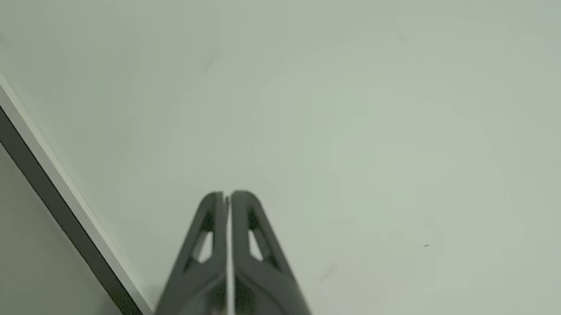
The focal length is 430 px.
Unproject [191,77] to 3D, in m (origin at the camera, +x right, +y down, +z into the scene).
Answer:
(-0.123, -0.112, 0.593)

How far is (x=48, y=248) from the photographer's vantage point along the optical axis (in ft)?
2.249

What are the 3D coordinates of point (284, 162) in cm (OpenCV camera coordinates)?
(0.6, 0.7, 66.8)

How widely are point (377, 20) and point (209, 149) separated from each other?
0.955 ft

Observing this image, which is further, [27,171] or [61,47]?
[27,171]

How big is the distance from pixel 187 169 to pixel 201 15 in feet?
0.785

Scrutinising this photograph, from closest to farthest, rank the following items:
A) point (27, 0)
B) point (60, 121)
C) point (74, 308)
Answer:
point (27, 0), point (60, 121), point (74, 308)

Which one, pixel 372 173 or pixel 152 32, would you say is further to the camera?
pixel 372 173

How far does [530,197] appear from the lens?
27.57 inches

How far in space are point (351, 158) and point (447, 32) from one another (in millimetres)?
209

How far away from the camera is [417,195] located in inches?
27.56

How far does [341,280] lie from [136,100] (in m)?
0.479

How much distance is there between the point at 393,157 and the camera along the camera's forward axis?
66.4 centimetres

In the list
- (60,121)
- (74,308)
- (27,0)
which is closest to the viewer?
(27,0)

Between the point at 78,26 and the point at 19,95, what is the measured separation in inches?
6.02

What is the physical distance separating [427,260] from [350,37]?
41.5cm

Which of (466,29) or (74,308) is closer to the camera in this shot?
(466,29)

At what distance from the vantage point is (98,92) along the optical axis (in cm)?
60.3

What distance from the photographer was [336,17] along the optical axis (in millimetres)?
557

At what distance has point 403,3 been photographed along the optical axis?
55.1 cm

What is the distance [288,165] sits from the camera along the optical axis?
67.0 centimetres

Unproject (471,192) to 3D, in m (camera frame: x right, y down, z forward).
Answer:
(0.287, 0.053, 0.696)

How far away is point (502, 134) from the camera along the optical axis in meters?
0.647
